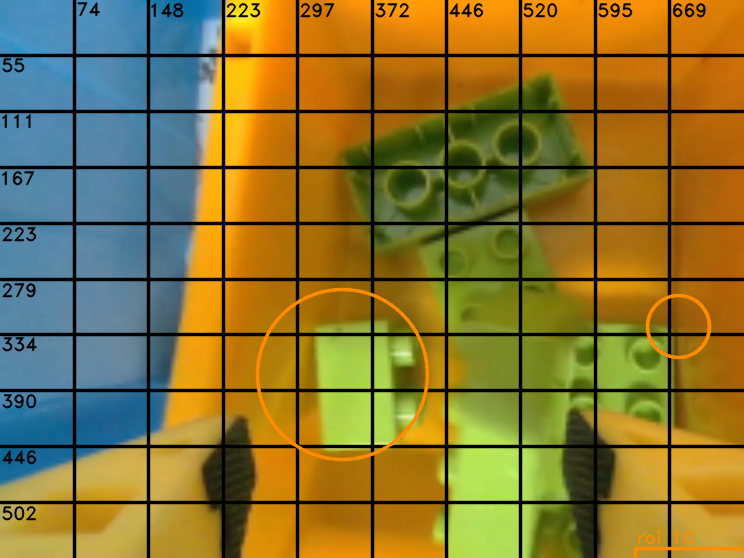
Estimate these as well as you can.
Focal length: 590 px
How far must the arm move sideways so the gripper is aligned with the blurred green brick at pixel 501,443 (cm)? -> 2.1 right
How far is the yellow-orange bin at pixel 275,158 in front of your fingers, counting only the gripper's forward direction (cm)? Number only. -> 5.2
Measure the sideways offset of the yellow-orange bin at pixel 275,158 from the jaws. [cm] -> 2.8 left
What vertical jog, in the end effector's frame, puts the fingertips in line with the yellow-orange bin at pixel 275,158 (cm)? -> 2.9 up
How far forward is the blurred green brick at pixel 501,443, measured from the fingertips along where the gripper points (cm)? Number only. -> 2.6
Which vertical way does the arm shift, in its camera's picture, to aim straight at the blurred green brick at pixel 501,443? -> down
